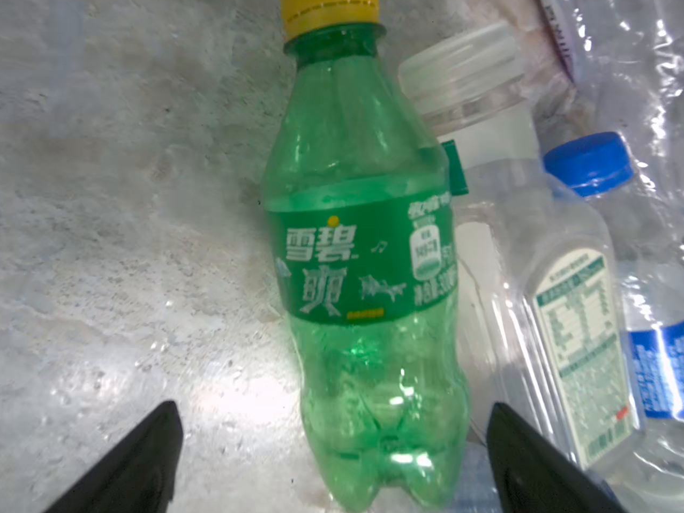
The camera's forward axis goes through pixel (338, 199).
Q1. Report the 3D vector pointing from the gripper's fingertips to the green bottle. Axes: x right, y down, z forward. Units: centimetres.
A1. (0.7, -5.4, 0.0)

